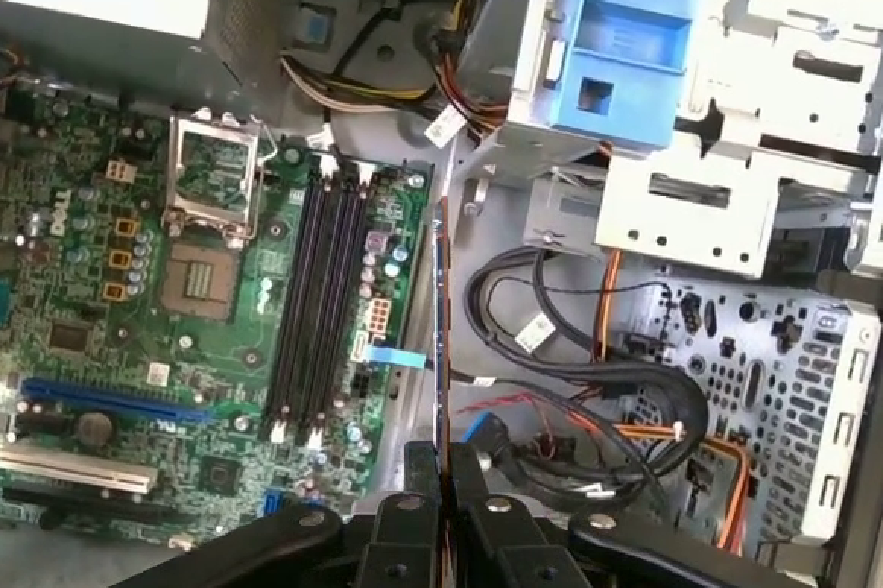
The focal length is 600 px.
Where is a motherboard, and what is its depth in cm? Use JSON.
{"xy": [180, 389], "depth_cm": 34.7}
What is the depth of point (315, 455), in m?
0.350
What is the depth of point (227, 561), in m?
0.093
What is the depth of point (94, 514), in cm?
34.6
